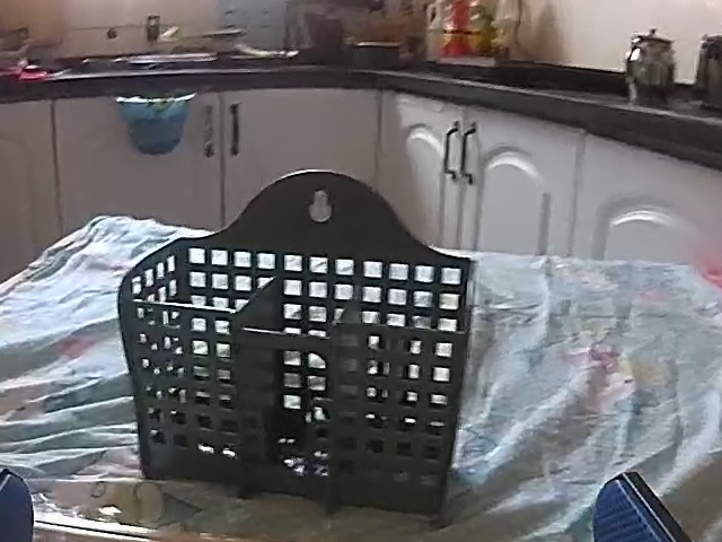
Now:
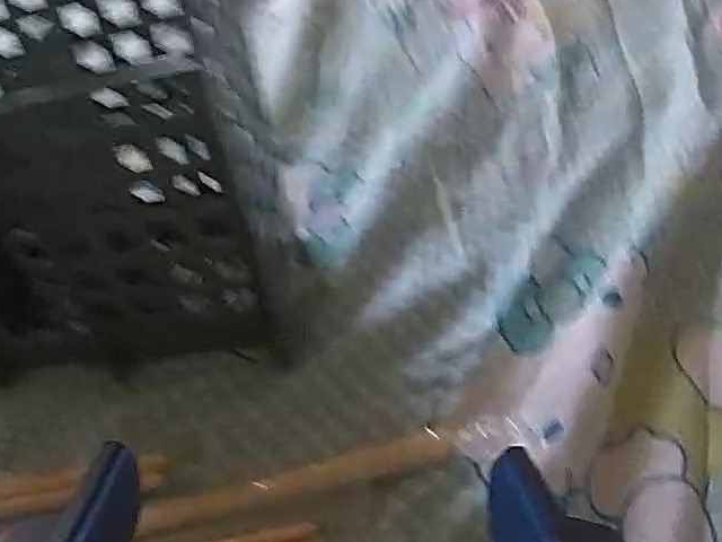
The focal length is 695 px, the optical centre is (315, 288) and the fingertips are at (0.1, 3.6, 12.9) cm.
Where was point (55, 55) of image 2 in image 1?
[350, 308]
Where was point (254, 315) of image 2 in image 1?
[434, 491]
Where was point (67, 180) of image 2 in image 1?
[359, 377]
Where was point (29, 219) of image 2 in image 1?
[330, 392]
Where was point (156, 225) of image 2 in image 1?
[401, 420]
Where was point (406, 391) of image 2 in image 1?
out of view
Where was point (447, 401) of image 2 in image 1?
out of view
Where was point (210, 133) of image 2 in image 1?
[451, 383]
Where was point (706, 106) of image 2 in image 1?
out of view
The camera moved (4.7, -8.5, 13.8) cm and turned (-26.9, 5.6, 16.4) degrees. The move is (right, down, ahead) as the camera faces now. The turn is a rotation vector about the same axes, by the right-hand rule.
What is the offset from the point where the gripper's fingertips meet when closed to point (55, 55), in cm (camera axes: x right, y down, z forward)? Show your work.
In image 1: (350, 308)
Lens distortion: too large to triangulate
Estimated depth ≈ 21.5 cm
Right of the camera ≈ -8.8 cm
Down from the camera ≈ -7.9 cm
Offset = (right, down, depth) - fingertips = (-8.8, -7.9, 21.5) - (0.1, 3.6, 12.9) = (-8.9, -11.5, 8.6) cm
Between the fingers? no
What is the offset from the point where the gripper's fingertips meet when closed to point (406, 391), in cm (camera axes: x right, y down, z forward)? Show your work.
In image 1: out of view, so can't triangulate
Estimated depth ≈ 20.4 cm
Right of the camera = (x - centre x) * depth / focal length = (406 - 315) * 20.4 / 695 = 2.7 cm
Down from the camera = (y - centre y) * depth / focal length = (391 - 288) * 20.4 / 695 = 3.0 cm
Offset = (right, down, depth) - fingertips = (2.7, 3.0, 20.4) - (0.1, 3.6, 12.9) = (2.6, -0.6, 7.5) cm
Between the fingers? no
